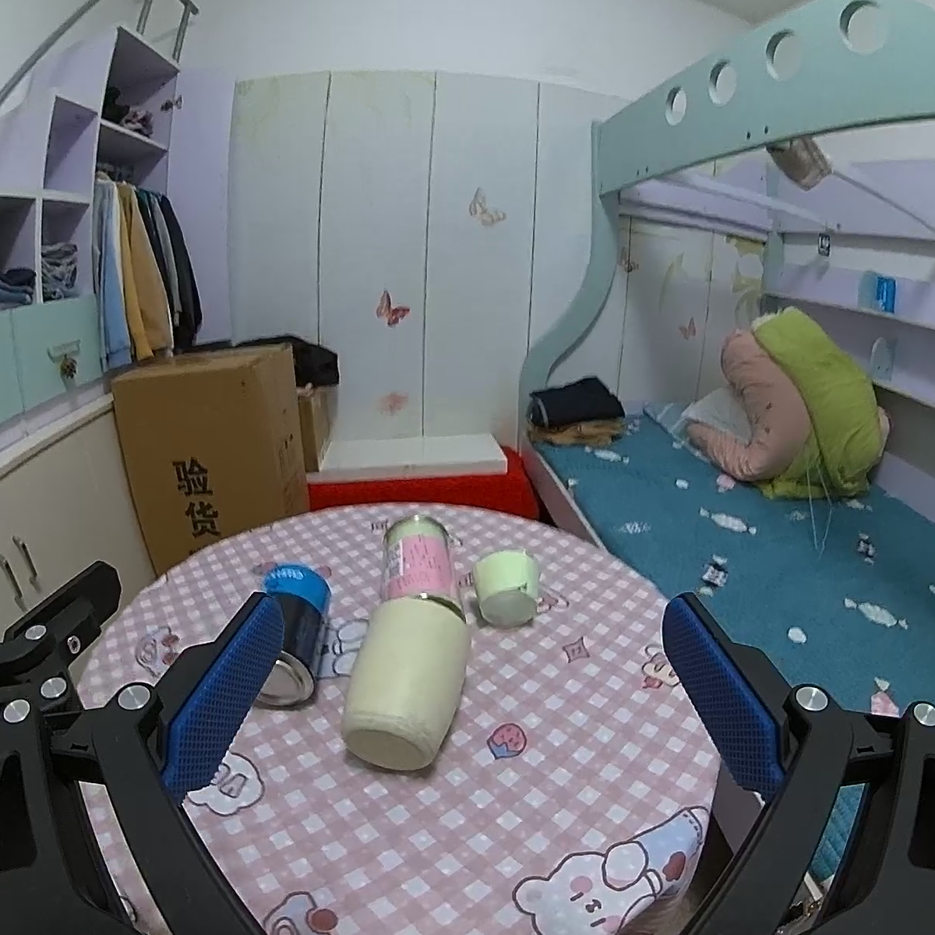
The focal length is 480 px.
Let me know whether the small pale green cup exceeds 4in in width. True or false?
false
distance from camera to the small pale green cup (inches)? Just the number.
15.6
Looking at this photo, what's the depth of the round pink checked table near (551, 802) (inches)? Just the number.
9.7
